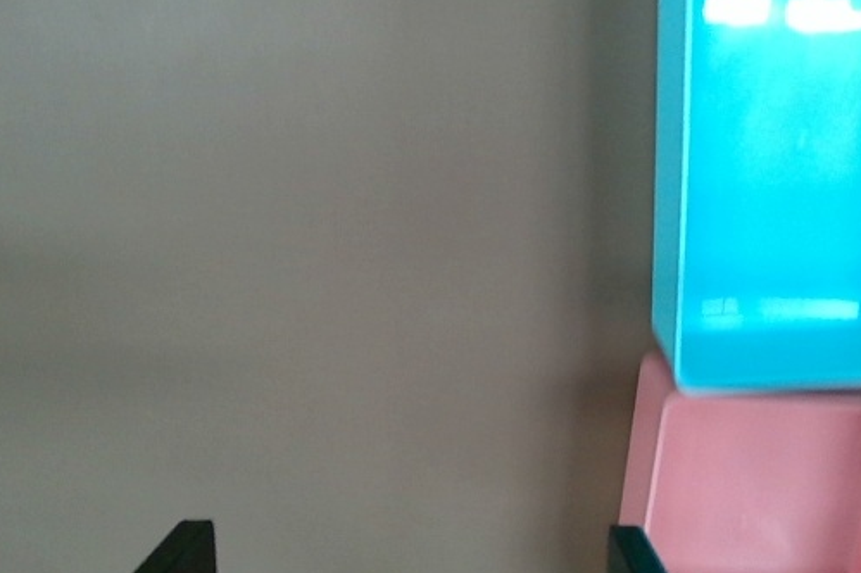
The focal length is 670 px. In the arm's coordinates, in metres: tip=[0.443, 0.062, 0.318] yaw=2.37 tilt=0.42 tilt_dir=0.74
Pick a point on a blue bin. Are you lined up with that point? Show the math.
Blue bin: pixel (830, 251)
Where the gripper would land: (450, 143)
Error right in the image ≈ 0.277 m
Error up in the image ≈ -0.089 m
Image right, in the arm's axes = (cos(yaw), sin(yaw)) = (cos(2.37), sin(2.37)) = (-0.717, 0.697)
Image up, in the arm's axes = (-sin(yaw), cos(yaw)) = (-0.697, -0.717)
Move = error right · image right + error up · image up = 0.277 · (-0.717, 0.697) + (-0.089) · (-0.697, -0.717) = (-0.137, 0.257) m
Target = tip + move = (0.443, 0.062) + (-0.137, 0.257) = (0.306, 0.319) m
Length of the move = √((-0.137)² + 0.257²) = 0.291 m
Lined up (within 0.02 m)? 0.291 ≥ 0.02, so no
